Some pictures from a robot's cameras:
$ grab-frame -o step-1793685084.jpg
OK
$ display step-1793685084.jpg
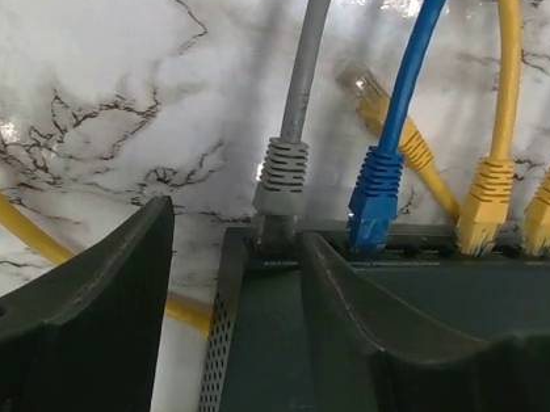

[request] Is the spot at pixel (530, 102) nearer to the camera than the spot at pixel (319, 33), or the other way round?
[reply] The spot at pixel (319, 33)
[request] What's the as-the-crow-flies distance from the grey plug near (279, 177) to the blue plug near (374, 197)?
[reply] 3.2 cm
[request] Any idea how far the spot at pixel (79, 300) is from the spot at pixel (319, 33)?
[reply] 10.0 cm
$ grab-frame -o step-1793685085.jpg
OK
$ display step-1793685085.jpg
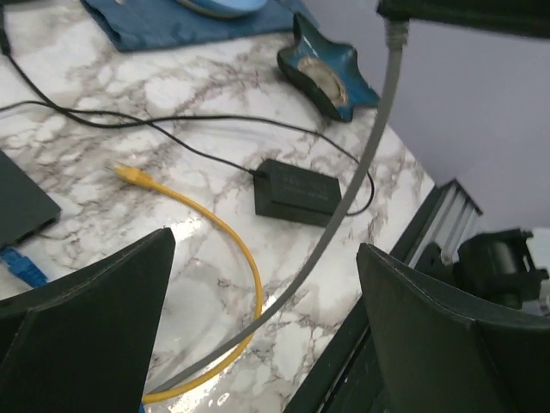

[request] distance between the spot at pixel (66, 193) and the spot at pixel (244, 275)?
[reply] 17.5 cm
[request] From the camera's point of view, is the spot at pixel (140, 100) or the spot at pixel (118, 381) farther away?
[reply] The spot at pixel (140, 100)
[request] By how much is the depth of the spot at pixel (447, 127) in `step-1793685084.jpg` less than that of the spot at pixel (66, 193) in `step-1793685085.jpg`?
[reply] 9.2 cm
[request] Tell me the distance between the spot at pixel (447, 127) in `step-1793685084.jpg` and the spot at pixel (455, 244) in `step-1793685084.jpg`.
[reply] 4.2 cm
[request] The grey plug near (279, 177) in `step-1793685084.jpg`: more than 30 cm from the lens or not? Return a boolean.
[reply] False
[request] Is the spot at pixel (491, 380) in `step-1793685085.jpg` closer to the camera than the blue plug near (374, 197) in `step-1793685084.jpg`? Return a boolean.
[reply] True
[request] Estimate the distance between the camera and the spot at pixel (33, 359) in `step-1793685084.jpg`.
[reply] 6.5 cm
